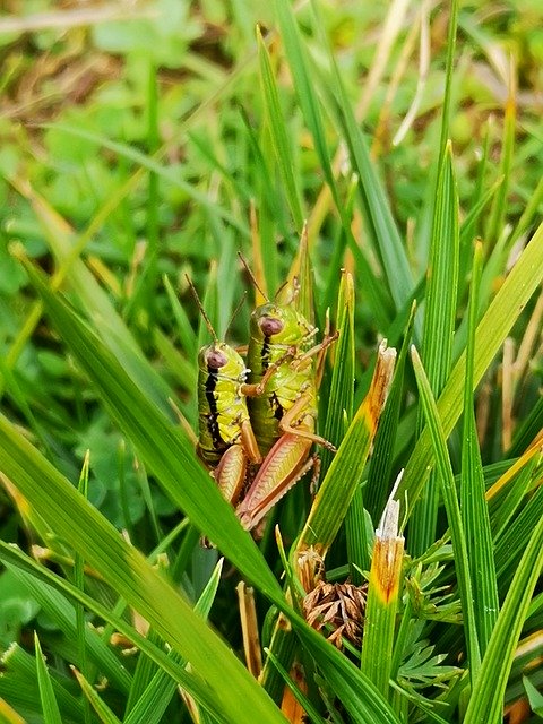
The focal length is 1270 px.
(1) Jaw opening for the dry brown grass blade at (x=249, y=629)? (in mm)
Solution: about 2 mm
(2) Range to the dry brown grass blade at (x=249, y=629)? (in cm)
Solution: about 14.4 cm
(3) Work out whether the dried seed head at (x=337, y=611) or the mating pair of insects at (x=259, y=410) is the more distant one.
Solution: the mating pair of insects
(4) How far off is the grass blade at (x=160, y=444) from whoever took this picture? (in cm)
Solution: about 11.4 cm
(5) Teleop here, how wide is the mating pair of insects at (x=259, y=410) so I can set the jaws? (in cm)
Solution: about 1.5 cm
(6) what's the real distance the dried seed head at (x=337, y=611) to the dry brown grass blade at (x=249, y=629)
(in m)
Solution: about 0.017 m
